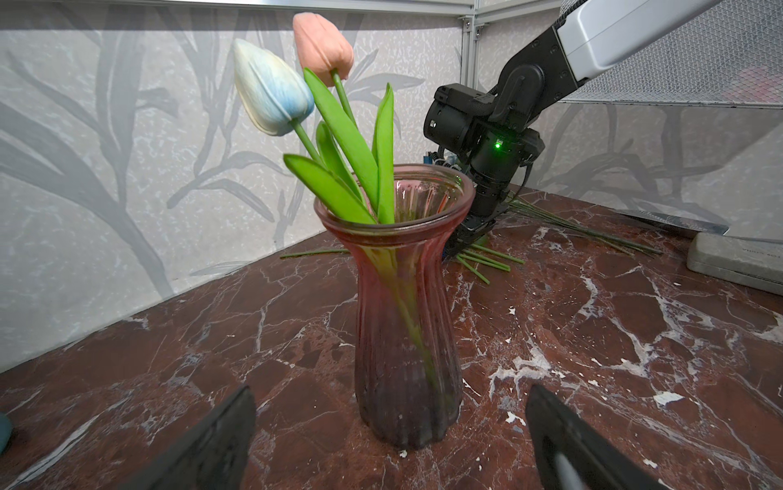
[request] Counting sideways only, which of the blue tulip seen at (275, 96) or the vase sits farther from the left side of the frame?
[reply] the vase
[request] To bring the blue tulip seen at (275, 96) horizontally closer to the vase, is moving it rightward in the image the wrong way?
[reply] no
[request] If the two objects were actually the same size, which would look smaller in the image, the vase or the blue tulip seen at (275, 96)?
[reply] the vase
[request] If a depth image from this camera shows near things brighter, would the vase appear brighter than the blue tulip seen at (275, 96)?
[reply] no
